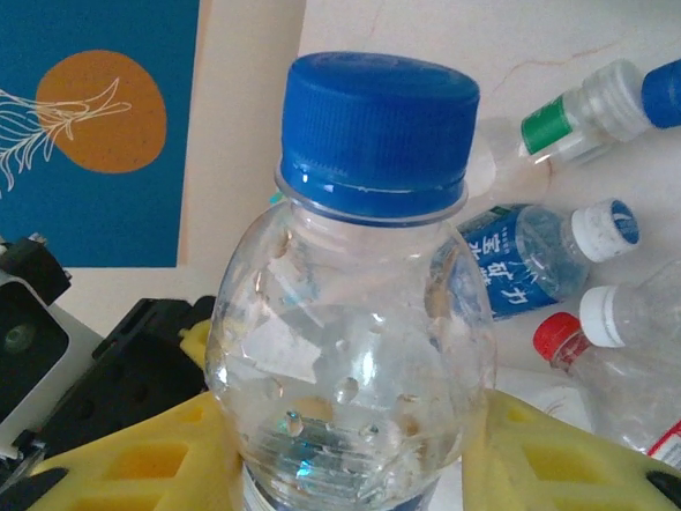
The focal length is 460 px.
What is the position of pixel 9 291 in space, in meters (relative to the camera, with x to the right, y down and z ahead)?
(-0.101, 0.011, 0.139)

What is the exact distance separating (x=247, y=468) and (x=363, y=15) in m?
0.53

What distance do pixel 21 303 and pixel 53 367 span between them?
0.04 metres

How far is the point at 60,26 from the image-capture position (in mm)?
567

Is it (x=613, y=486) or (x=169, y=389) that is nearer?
(x=613, y=486)

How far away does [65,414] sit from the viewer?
0.531 ft

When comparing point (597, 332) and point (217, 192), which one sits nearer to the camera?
point (597, 332)

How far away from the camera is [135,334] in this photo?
7.20 inches

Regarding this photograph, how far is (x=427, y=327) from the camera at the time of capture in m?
0.07

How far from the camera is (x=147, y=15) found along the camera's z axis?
606mm

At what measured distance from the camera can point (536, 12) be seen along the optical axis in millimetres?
313

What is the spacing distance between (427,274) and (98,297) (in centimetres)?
73.3

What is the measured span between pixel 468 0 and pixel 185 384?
361mm

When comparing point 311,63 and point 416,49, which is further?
point 416,49

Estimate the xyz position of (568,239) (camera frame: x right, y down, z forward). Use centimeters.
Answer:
(12.6, -0.9, 24.7)

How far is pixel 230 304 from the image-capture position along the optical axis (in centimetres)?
7.9

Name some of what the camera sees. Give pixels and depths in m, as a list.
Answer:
- blue-capped bottle [358, 325]: 0.070 m

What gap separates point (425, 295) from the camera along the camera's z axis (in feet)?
0.24
